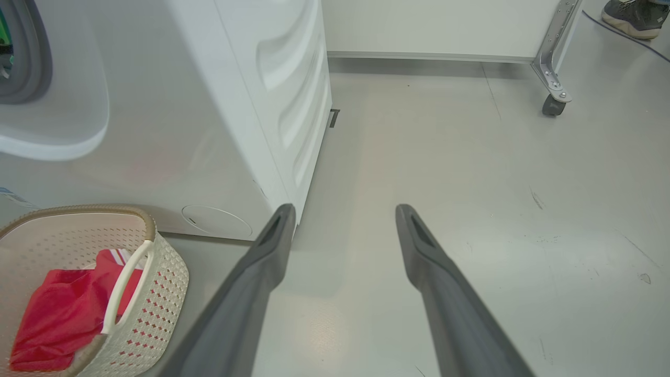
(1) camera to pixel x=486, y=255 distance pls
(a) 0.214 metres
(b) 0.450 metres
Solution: (b)
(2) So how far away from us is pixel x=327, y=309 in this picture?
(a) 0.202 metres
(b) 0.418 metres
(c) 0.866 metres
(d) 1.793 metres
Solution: (b)
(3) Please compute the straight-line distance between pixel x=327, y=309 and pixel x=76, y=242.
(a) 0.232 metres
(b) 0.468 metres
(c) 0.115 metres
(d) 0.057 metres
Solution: (b)
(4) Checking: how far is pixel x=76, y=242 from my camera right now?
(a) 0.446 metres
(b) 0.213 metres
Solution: (a)
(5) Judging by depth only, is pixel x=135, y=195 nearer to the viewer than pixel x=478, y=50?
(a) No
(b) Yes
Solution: (b)
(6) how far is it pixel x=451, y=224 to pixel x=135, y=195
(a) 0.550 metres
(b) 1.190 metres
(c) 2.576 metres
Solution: (a)
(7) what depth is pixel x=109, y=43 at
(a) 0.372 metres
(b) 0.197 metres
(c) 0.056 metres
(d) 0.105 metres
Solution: (b)
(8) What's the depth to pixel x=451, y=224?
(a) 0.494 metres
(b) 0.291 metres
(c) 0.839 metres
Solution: (a)
